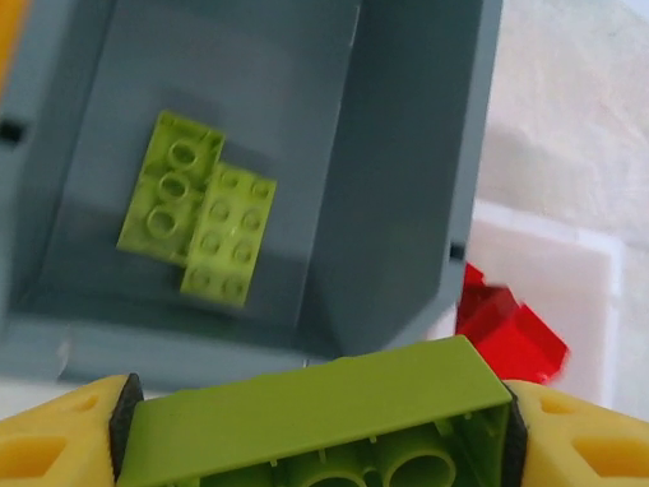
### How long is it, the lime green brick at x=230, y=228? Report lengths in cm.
My estimate is 6.4 cm.

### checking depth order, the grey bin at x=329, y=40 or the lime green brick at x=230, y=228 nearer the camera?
The lime green brick is nearer.

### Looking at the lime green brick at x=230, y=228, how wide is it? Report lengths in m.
Around 0.032 m across.

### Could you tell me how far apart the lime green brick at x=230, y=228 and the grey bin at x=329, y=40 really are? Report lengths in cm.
Somewhere around 13.0 cm.

